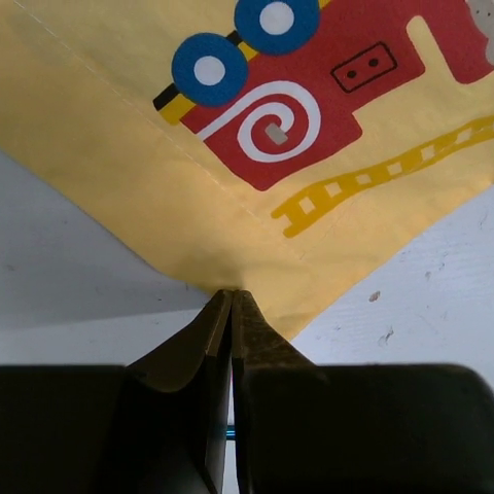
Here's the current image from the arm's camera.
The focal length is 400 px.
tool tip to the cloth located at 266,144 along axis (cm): 2.0
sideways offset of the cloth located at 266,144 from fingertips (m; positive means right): 0.012
